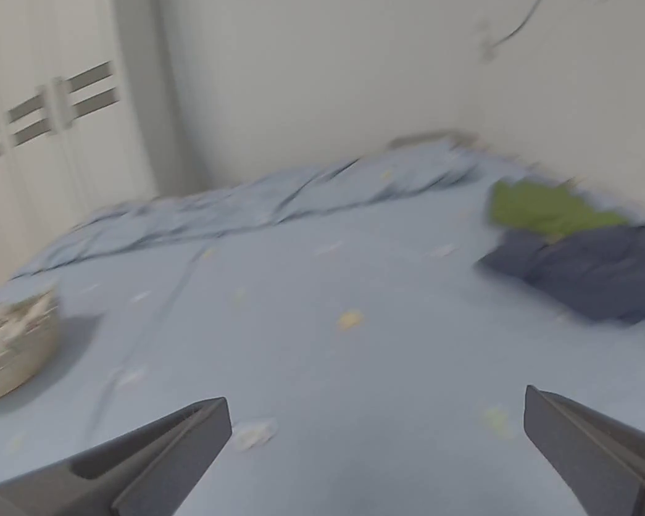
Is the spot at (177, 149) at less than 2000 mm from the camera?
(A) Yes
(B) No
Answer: A
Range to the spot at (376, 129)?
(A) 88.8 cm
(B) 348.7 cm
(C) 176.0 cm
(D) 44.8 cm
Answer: C
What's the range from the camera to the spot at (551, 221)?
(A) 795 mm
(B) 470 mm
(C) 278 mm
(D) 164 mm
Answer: B
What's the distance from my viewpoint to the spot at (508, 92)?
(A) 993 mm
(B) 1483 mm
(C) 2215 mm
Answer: A
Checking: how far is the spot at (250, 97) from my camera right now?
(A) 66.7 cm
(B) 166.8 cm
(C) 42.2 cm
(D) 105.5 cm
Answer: B
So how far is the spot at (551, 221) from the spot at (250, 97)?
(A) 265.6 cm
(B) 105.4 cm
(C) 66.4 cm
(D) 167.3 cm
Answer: D
